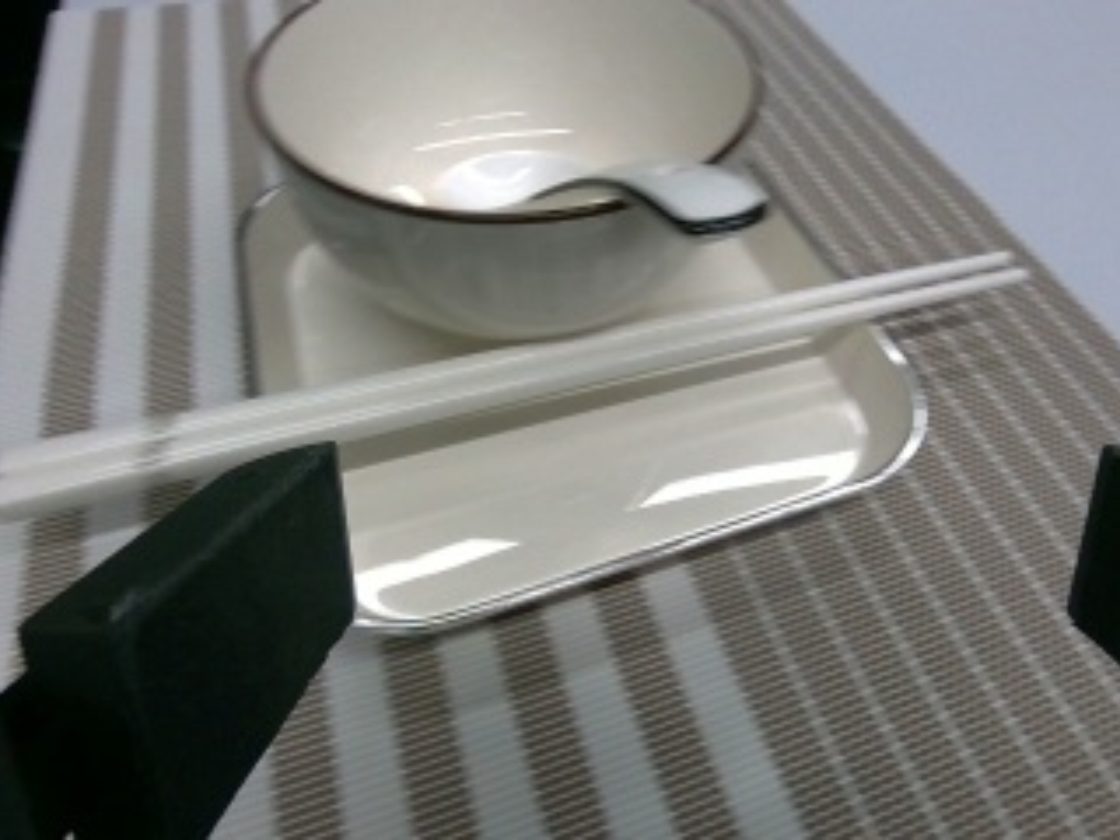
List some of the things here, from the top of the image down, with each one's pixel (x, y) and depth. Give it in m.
1. white bowl: [390, 124], 0.204 m
2. white spoon: [694, 197], 0.125 m
3. white tray: [456, 523], 0.175 m

